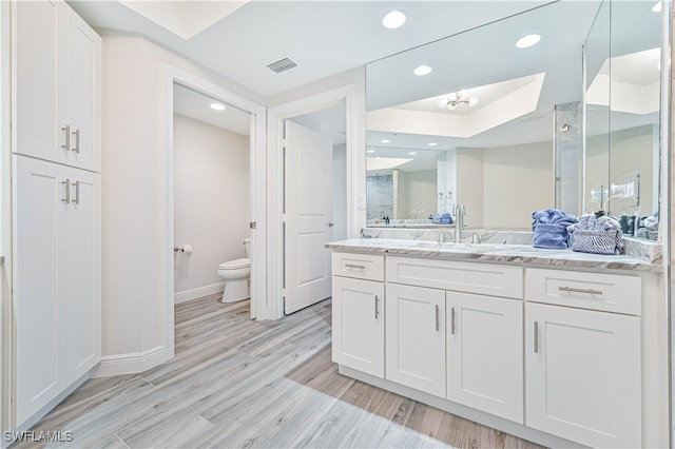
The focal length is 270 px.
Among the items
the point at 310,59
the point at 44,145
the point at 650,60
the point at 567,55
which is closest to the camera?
the point at 650,60

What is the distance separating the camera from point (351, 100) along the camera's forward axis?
7.36ft

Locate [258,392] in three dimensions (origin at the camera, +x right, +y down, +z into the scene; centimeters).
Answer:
(-47, 100, 159)

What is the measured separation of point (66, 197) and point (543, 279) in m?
2.41

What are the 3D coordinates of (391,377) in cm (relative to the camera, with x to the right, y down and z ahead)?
(31, 88, 154)

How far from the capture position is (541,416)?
1160 mm

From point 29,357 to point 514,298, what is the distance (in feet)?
7.37

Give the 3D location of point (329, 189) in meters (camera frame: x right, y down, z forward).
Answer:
(-0.10, -0.44, 3.36)

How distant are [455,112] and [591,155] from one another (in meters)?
0.84

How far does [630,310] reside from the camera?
1009mm

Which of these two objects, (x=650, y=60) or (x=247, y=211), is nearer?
(x=650, y=60)

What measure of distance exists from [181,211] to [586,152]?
149 inches

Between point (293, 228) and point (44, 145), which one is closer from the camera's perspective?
point (44, 145)

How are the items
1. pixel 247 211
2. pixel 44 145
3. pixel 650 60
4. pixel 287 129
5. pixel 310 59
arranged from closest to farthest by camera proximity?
pixel 650 60
pixel 44 145
pixel 310 59
pixel 287 129
pixel 247 211

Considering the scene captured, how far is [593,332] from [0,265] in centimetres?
250

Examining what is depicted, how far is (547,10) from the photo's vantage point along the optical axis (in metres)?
1.58

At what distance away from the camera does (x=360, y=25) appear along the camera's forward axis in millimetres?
1735

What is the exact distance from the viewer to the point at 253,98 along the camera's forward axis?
8.61 feet

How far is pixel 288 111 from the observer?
2.63 meters

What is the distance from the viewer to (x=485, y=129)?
184 centimetres

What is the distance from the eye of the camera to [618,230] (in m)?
1.17

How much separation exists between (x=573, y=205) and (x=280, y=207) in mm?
2297

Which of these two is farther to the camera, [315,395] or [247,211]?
[247,211]
